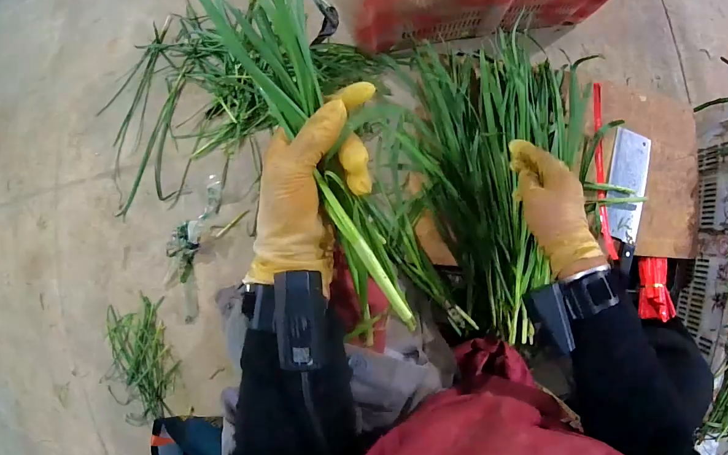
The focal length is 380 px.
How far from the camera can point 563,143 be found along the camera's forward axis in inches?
17.99

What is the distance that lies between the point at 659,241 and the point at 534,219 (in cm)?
30.1

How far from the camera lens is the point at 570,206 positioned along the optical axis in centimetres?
34.2

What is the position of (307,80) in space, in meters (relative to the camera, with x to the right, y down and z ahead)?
(-0.044, -0.111, 0.270)

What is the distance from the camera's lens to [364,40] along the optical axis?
68.8 centimetres

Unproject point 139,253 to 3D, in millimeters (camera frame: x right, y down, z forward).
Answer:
(-544, 61, 798)

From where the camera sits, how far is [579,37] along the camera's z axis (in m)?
0.735

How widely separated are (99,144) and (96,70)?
21.8 centimetres

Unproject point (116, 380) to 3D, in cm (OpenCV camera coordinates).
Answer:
(-68.6, 41.2, 81.0)

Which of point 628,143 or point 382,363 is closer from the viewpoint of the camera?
point 382,363

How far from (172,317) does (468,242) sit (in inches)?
27.55

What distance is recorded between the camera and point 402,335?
39.5 cm

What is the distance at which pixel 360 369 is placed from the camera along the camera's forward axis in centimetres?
32.1

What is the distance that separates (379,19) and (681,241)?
25.24 inches

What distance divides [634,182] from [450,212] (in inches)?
11.80

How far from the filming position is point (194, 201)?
79.9 centimetres

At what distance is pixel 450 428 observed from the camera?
23.9cm

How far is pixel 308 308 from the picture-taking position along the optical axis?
0.241 metres

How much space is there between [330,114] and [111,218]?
825mm
